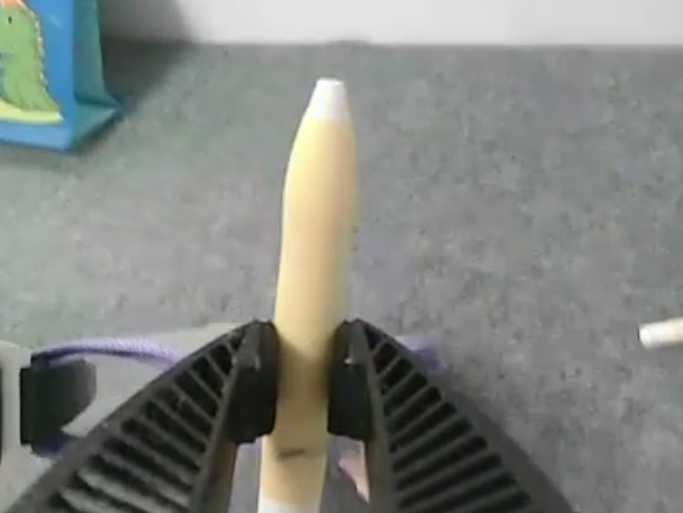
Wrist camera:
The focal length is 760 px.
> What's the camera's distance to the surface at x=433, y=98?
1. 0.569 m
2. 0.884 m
1
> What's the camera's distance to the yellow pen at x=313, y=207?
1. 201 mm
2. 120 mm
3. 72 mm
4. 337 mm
2
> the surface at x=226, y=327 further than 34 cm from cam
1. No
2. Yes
2
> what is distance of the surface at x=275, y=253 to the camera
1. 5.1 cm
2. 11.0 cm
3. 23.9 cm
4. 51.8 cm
4
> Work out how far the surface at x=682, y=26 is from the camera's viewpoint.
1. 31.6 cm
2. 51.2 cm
2
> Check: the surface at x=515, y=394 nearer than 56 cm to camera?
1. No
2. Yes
2
